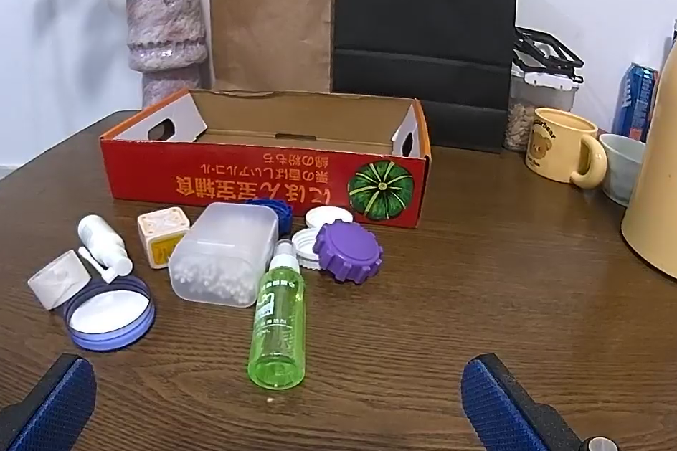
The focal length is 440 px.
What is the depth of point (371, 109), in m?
0.559
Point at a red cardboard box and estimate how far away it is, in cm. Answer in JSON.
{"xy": [200, 145], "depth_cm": 39.7}
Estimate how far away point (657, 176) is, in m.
0.304
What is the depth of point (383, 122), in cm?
56.4
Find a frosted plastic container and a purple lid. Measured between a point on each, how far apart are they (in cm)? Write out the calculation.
Frosted plastic container: at (220, 259), depth ≈ 29.0 cm
Purple lid: at (348, 249), depth ≈ 31.9 cm
Difference across the image ≈ 8.9 cm
Depth difference = 31.9 − 29.0 = 2.9 cm
Straight-line distance = √(difference across the image² + depth difference²) = √(8.9² + 2.9²) = 9.4 cm
